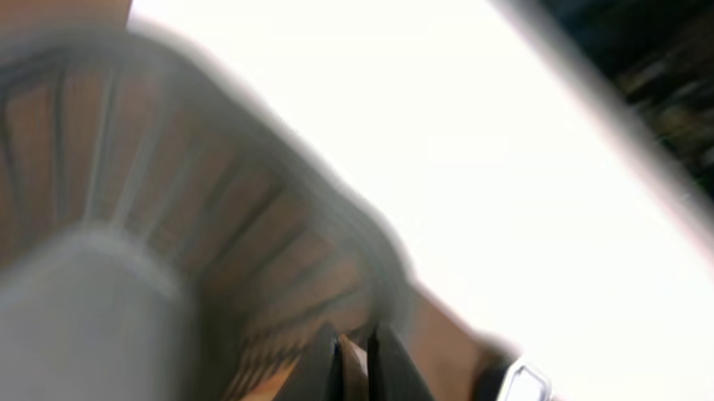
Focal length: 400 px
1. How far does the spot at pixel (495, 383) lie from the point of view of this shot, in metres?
around 0.608 m
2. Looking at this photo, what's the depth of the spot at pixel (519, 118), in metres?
around 0.441 m
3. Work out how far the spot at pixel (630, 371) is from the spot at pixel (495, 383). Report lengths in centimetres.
around 21.1 cm
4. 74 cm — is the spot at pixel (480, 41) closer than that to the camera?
yes
